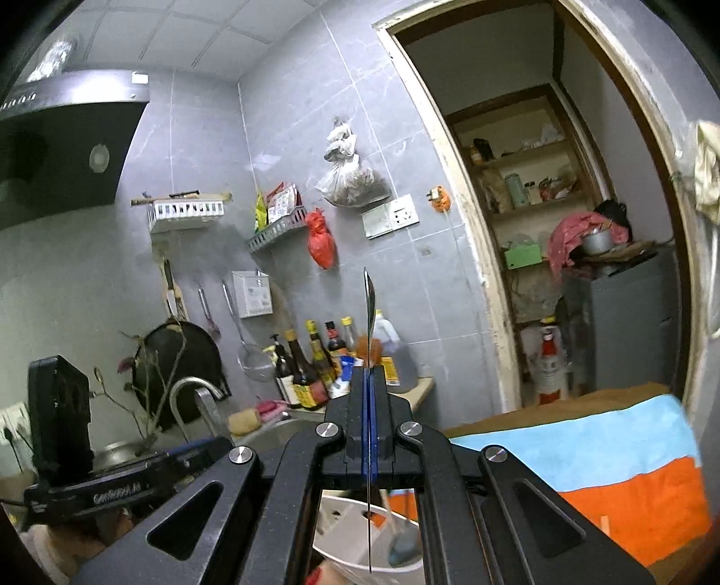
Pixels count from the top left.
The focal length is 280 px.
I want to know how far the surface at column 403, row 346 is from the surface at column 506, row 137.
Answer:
Straight line: 182.2 cm.
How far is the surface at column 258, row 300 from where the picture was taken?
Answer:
The surface at column 258, row 300 sits about 91.3 cm away.
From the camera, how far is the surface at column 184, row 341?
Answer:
The camera is 57.3 cm from the surface at column 184, row 341.
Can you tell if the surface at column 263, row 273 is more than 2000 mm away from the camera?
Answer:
no
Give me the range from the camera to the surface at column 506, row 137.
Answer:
Roughly 156.9 cm from the viewpoint.
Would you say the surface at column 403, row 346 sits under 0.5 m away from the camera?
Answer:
no
